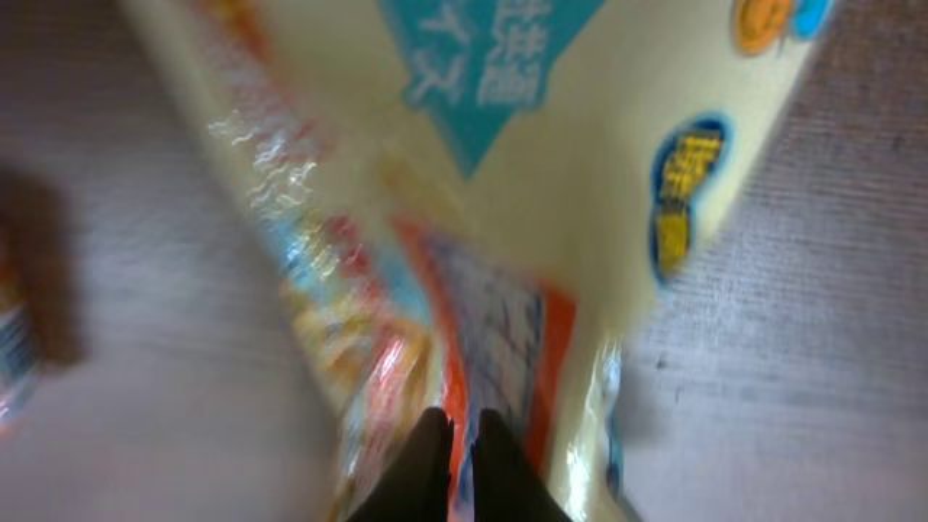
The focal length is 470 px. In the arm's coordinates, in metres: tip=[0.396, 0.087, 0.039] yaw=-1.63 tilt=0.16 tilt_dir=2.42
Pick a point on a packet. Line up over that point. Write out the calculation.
Packet: at (485, 154)
Spot straight below the gripper: (476, 296)
Error right in the image ≈ 0.002 m
Error up in the image ≈ 0.042 m
Image right, in the arm's axes = (cos(yaw), sin(yaw)) = (cos(-1.63), sin(-1.63)) = (-0.059, -0.998)
Image up, in the arm's axes = (-sin(yaw), cos(yaw)) = (0.998, -0.059)
Move = error right × image right + error up × image up = 0.002 × (-0.059, -0.998) + 0.042 × (0.998, -0.059) = (0.042, -0.004) m
Goal = tip + move = (0.396, 0.087) + (0.042, -0.004) = (0.438, 0.083) m
Length of the move = √(0.042² + (-0.004)²) = 0.042 m
Already lined up (within 0.02 m)? 0.042 ≥ 0.02, so no
